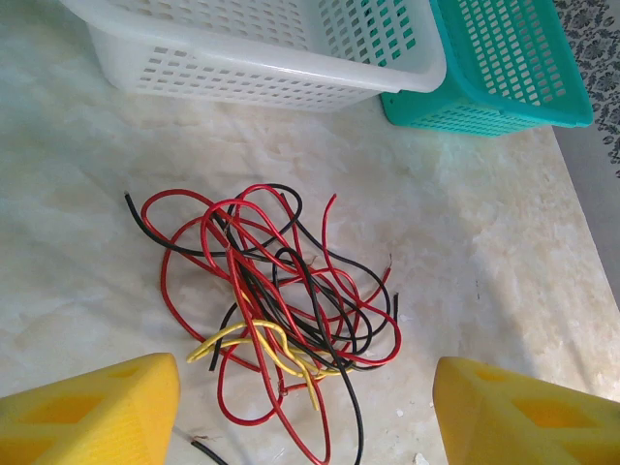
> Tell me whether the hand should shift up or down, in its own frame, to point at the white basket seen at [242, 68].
up
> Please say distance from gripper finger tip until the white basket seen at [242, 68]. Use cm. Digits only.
16.5
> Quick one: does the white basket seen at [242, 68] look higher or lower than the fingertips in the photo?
higher
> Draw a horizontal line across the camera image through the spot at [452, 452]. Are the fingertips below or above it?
above
